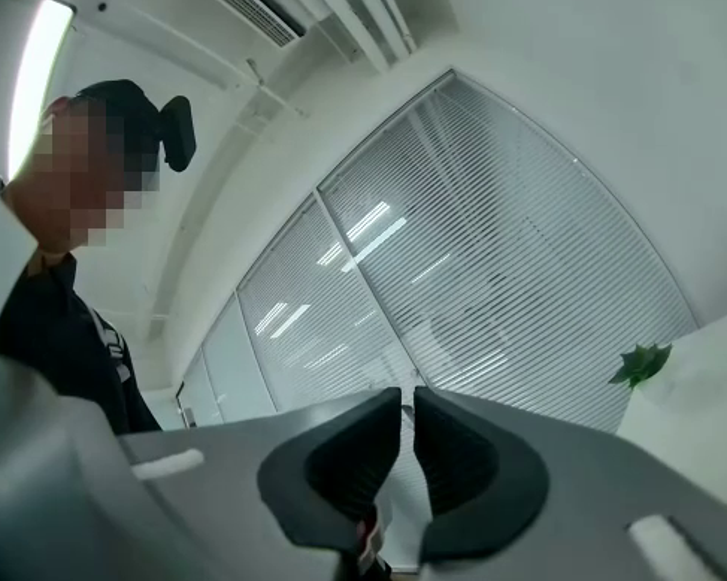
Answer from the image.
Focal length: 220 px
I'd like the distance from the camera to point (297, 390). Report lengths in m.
Looks like 1.351 meters.
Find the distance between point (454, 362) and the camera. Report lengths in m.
It's roughly 0.838 meters from the lens.
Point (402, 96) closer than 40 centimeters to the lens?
no
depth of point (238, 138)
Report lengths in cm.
Somewhere near 161.2 centimeters.
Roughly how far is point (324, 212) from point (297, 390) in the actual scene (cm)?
Around 106.5 centimeters.
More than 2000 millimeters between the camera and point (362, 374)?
no
